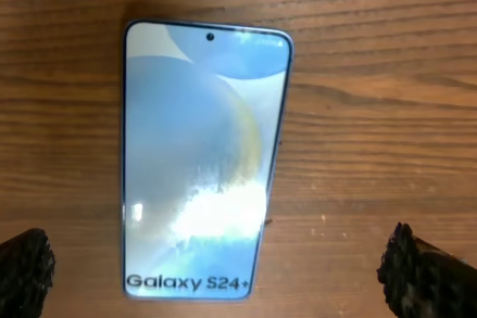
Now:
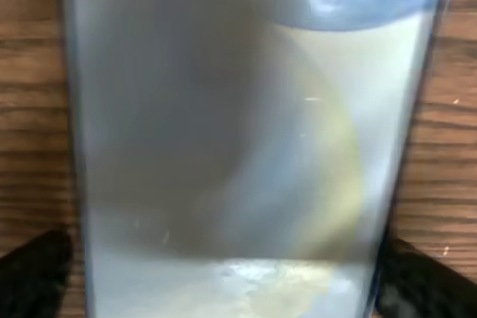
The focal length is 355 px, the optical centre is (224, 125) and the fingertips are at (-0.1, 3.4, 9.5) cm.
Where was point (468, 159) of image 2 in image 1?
[320, 140]
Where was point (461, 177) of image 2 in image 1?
[317, 149]
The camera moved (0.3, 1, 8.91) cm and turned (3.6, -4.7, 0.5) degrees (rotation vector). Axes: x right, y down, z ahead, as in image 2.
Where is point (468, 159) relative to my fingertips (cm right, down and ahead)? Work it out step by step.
In image 1: (320, 140)
Lens distortion: small
Corrected for the turn = (320, 140) rotated by (-3.6, 4.7, -0.5) degrees = (353, 162)
Disparity in x = 353 − 468 = -115 px
Pixels from centre = 353 − 224 = 129 px
Depth = (focal length × move right − pixels from centre × move ahead) / disparity = (355 × 0.3 − 129 × 8.91) / (-115) = (106.5 − 1149.39) / (-115) = -1042.89 / (-115) = 9.1 cm
Right of the camera = (x − centre x) × depth / focal length = (468 − 224) × 9.1 / 355 = 6.3 cm
Down from the camera = (y − centre y) × depth / focal length = (159 − 125) × 9.1 / 355 = 0.9 cm
Offset = (right, down, depth) − fingertips = (6.3, 0.9, 9.1) − (-0.1, 3.4, 9.5) = (6.4, -2.5, -0.4) cm
Would closing now pinch that exact spot? no
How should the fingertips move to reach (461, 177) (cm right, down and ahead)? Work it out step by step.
In image 1: (317, 149)
Lens distortion: small
Corrected for the turn = (317, 149) rotated by (-3.6, 4.7, -0.5) degrees = (350, 171)
Disparity in x = 350 − 461 = -111 px
Pixels from centre = 350 − 224 = 126 px
Depth = (focal length × move right − pixels from centre × move ahead) / disparity = (355 × 0.3 − 126 × 8.91) / (-111) = (106.5 − 1122.66) / (-111) = -1016.16 / (-111) = 9.2 cm
Right of the camera = (x − centre x) × depth / focal length = (461 − 224) × 9.2 / 355 = 6.1 cm
Down from the camera = (y − centre y) × depth / focal length = (177 − 125) × 9.2 / 355 = 1.3 cm
Offset = (right, down, depth) − fingertips = (6.1, 1.3, 9.2) − (-0.1, 3.4, 9.5) = (6.2, -2.1, -0.3) cm
Would closing now pinch that exact spot? no
